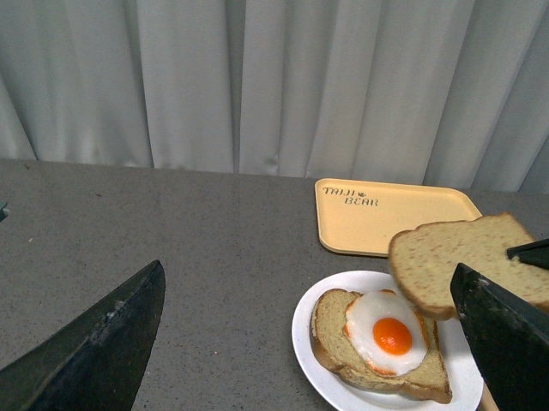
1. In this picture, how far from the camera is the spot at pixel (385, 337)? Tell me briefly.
Roughly 35.4 centimeters from the viewpoint.
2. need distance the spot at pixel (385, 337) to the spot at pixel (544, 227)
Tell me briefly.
~50.2 centimeters
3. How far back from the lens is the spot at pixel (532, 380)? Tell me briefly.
Roughly 7.2 centimeters.
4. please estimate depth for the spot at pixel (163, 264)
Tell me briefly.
Estimated at 49.8 centimeters.
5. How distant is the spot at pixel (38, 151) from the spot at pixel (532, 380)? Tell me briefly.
Looks like 88.8 centimeters.
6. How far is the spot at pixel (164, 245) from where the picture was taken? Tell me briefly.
Looks like 53.3 centimeters.
